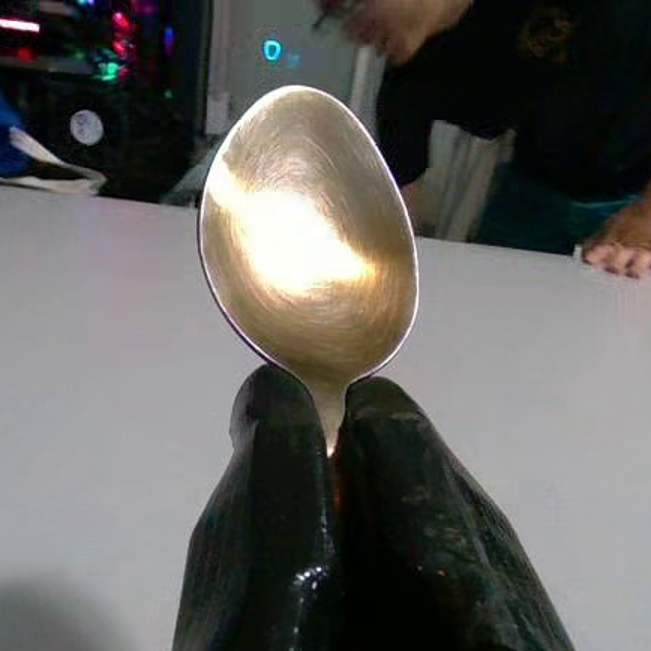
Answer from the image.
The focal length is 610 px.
Query: What would you say the width of the gold spoon located at <309, 248> is in mm? A rough figure will do.
Result: about 52 mm
Query: Where along the depth axis is the gold spoon located at <309, 248>, counting from the camera in mm? A rough figure will do.
Result: about 123 mm
